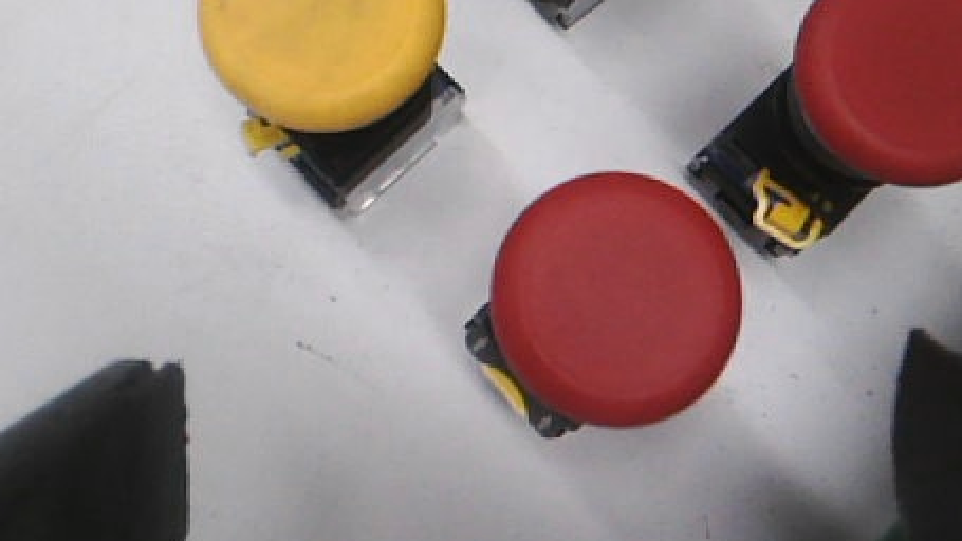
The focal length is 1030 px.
Q1. I'd like the distance from the camera to the yellow button at pixel (322,3). Tell me briefly.
A1. The yellow button at pixel (322,3) sits 0.160m from the camera.

Q2. Determine the physical width of the red button at pixel (614,296). Tell me briefly.
A2. The physical width of the red button at pixel (614,296) comes out to 0.037m.

Q3. i need the depth for the red button at pixel (614,296)
Tell me briefly.
A3. The red button at pixel (614,296) is at a depth of 0.154m.

